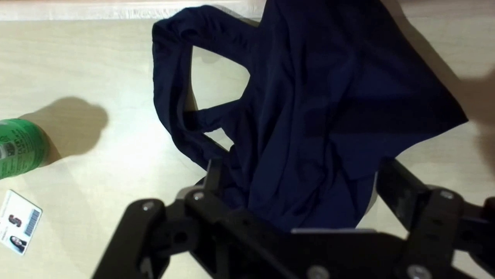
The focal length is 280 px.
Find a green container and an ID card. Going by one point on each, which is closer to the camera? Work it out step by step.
Green container: pixel (21, 149), depth ≈ 31.7 cm
ID card: pixel (21, 223), depth ≈ 38.7 cm
Compare the depths: 31.7 < 38.7
Answer: green container
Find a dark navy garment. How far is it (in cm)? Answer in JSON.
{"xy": [306, 89], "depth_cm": 23.3}
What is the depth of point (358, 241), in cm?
9.2
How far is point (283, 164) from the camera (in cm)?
24.9
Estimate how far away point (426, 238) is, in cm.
8.4
